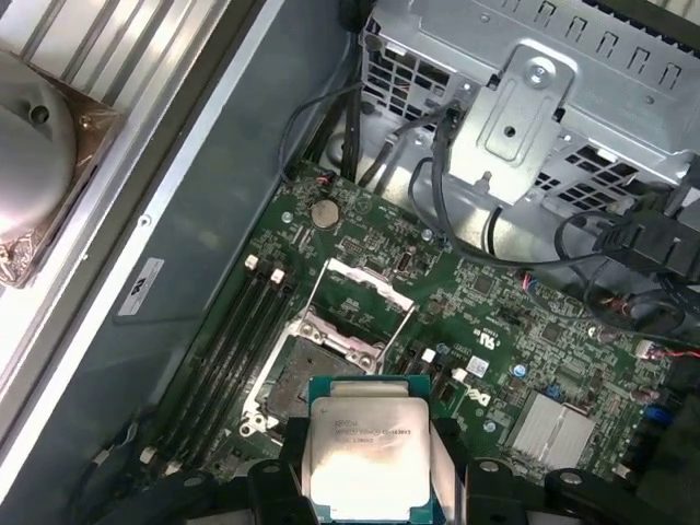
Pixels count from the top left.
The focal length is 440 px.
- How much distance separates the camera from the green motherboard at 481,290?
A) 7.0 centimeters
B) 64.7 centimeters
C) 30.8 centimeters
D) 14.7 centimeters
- C)
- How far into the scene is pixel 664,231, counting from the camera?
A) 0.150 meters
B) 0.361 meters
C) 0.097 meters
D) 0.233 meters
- D)
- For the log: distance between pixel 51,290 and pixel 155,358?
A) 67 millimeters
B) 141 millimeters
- B)
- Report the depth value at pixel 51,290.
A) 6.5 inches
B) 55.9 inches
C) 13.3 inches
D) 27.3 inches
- C)
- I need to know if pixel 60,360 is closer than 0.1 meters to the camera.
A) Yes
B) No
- B)
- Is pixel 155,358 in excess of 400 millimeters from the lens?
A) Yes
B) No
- B)
